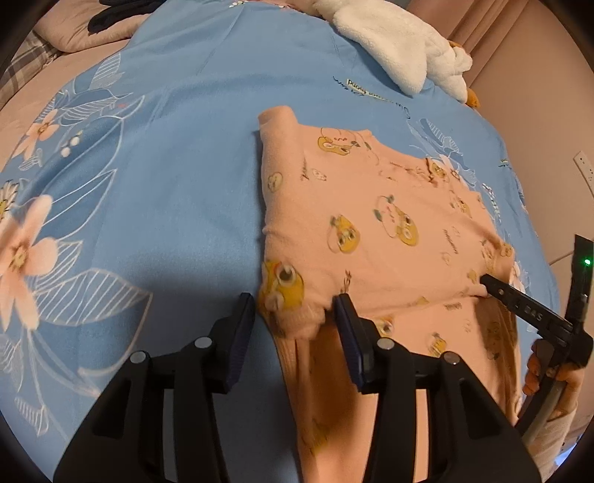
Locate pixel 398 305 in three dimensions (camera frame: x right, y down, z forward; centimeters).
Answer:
(6.9, 4.3, 14.3)

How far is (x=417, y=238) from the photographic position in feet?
0.59

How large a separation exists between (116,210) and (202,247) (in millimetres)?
69

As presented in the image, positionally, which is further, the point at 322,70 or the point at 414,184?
the point at 322,70

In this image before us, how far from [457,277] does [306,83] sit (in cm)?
29.8

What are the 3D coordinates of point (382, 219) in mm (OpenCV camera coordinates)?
(68, -19, 176)

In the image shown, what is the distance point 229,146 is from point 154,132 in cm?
7.0

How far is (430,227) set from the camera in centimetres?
19.7

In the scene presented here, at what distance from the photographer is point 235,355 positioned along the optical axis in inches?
3.04

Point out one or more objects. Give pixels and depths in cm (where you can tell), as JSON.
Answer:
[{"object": "white fleece blanket", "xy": [401, 55]}, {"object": "blue floral sheet", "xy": [167, 185], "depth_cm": 13.4}, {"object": "power strip", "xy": [584, 171]}]

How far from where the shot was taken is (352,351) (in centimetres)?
8.0

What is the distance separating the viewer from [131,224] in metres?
0.11

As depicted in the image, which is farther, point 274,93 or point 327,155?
point 274,93

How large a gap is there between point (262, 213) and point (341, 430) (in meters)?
0.14

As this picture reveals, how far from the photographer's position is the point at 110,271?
9.8cm

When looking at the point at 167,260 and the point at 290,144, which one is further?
the point at 290,144

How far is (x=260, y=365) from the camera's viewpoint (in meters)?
0.11

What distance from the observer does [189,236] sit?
125 millimetres
